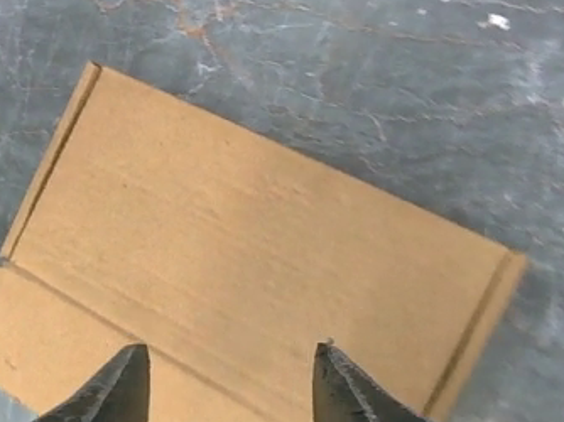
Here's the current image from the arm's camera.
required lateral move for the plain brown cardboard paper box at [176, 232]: Left
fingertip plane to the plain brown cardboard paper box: 9.3 cm
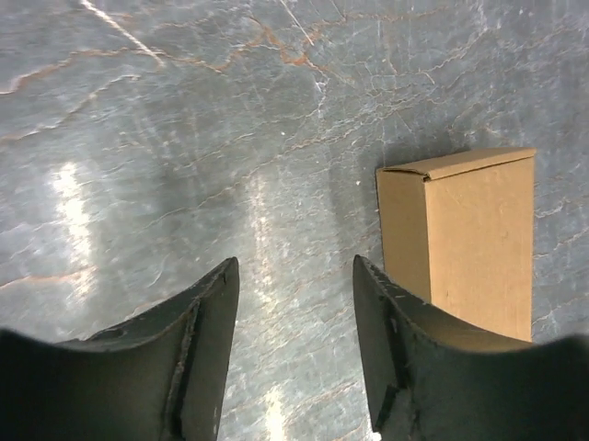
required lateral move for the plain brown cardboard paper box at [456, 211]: Right
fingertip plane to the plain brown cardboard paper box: 6.3 cm
